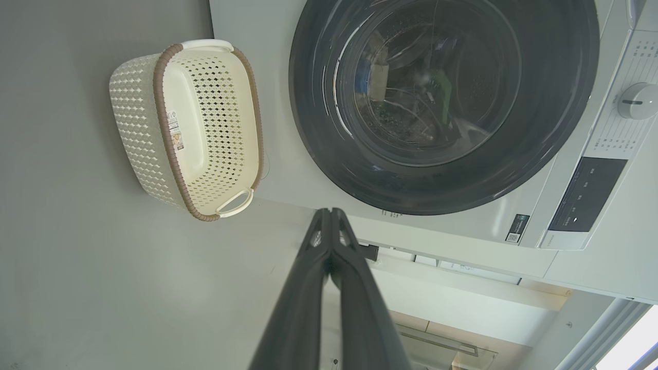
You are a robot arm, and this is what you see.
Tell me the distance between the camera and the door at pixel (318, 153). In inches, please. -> Approximately 19.9 inches
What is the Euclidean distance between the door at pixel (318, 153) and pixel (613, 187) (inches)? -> Approximately 19.8 inches
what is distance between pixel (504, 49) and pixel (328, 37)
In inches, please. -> Approximately 11.2 inches
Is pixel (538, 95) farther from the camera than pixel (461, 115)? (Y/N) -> N
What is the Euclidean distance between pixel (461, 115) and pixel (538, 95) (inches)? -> Approximately 4.4 inches
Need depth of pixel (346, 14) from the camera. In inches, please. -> Approximately 16.7 inches
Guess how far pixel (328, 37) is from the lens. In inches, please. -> Approximately 17.6 inches
